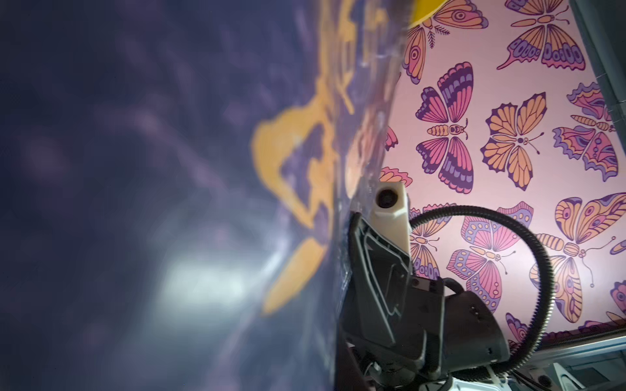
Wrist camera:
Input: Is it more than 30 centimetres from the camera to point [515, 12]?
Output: yep
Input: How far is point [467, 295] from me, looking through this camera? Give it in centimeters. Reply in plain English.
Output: The distance between the lens and point [467, 295] is 22.0 centimetres.
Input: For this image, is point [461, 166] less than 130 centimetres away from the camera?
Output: yep
